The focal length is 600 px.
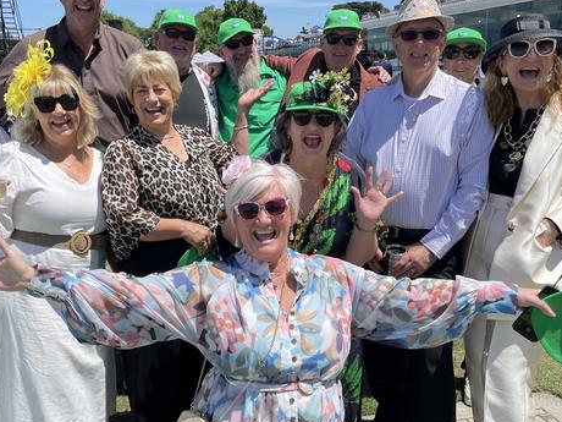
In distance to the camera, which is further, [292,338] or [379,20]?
[379,20]

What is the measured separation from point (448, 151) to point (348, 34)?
168 centimetres

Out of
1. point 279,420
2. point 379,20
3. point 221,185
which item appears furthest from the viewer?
point 379,20

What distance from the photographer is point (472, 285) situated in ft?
7.39

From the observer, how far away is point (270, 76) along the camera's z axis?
4.87 meters

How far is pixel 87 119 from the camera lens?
9.56 feet

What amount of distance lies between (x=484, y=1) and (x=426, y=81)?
137 feet

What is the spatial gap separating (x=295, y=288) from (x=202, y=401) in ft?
1.81

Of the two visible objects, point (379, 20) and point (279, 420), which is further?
point (379, 20)

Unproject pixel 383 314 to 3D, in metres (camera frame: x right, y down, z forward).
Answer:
(0.38, 0.39, 2.28)

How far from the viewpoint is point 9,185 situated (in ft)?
8.73

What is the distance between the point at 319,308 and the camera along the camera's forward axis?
2.16 m

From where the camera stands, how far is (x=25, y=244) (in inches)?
110

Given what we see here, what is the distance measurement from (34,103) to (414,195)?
6.29ft

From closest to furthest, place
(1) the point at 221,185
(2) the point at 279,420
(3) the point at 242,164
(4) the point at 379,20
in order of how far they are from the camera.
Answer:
(2) the point at 279,420 < (3) the point at 242,164 < (1) the point at 221,185 < (4) the point at 379,20

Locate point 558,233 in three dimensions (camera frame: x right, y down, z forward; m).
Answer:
(1.31, 0.10, 2.93)

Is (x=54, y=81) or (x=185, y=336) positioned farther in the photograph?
(x=54, y=81)

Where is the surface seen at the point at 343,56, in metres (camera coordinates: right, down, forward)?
(0.46, -1.13, 4.46)

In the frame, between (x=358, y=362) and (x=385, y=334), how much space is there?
0.69m

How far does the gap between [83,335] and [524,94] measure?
93.4 inches

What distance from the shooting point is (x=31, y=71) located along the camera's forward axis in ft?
9.01

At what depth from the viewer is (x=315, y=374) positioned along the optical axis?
6.93 ft

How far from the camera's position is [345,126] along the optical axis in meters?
2.92
